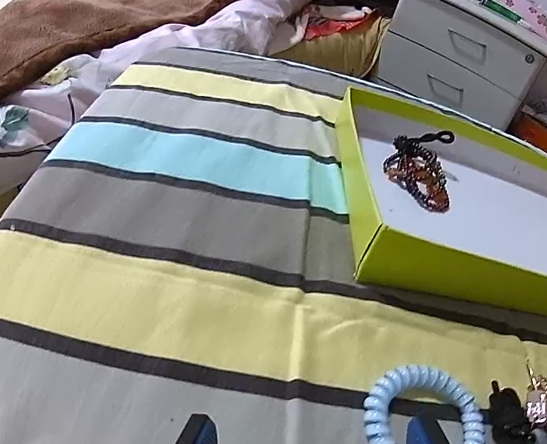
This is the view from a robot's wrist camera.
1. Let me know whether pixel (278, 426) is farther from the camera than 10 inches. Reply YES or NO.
NO
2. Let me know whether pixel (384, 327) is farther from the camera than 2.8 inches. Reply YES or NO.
YES
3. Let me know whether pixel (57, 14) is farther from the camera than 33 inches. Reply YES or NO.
NO
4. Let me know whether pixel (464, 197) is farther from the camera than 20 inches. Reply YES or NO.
NO
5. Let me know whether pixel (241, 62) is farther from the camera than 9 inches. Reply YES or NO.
YES
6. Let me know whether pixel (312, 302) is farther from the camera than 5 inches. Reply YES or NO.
YES
